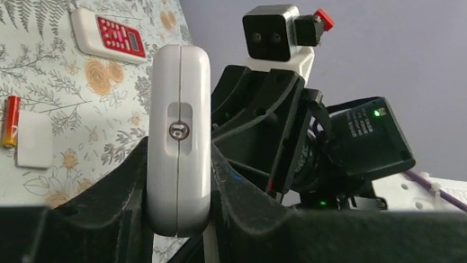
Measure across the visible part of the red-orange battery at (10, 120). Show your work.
True span ~ 4.4 cm
Opposite edges: (8, 148), (13, 96)
Apparent span = sqrt((13 - 8)**2 + (148 - 96)**2) = 52 px
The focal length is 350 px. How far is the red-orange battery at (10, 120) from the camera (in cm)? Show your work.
Distance from the camera = focal length * true span / apparent span = 350 * 4.4 / 52 = 29.6 cm
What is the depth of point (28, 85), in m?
0.319
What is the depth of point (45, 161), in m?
0.304
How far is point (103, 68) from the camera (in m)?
0.433
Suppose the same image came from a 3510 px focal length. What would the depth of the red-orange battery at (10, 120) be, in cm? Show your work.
Distance from the camera = focal length * true span / apparent span = 3510 * 4.4 / 52 = 297.0 cm
